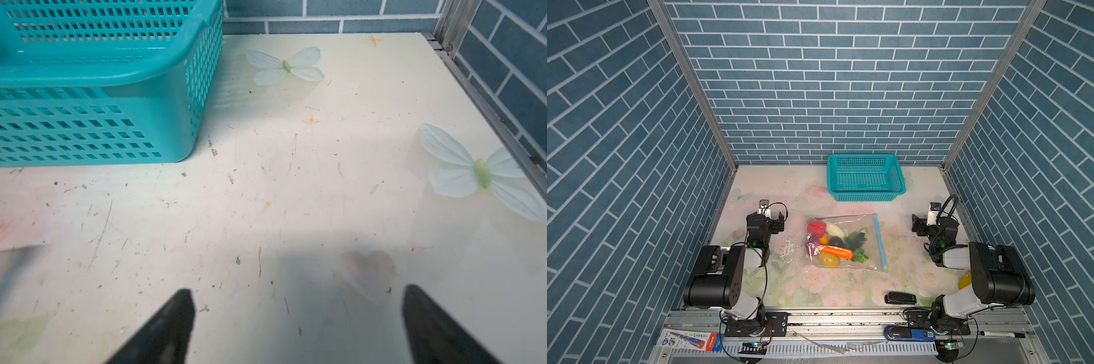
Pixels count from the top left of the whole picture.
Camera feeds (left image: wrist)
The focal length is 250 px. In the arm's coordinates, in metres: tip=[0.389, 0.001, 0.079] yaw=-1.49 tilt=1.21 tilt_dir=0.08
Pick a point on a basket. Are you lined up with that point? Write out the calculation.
Basket: pixel (90, 75)
Going straight down, the gripper lands at: (293, 335)
Gap right in the image: about -0.102 m
Gap up in the image: about 0.090 m
Image right, in the arm's axes = (cos(yaw), sin(yaw)) = (cos(-1.49), sin(-1.49)) = (0.081, -0.997)
Image up, in the arm's axes = (-sin(yaw), cos(yaw)) = (0.997, 0.081)
Move = gap right * image right + gap up * image up = -0.102 * (0.081, -0.997) + 0.090 * (0.997, 0.081) = (0.081, 0.109) m
New position = tip + move = (0.389, 0.001) + (0.081, 0.109) = (0.470, 0.110) m
Length of the move = sqrt(0.081^2 + 0.109^2) = 0.136 m
Lined up (within 0.02 m)? 0.136 >= 0.02, so no
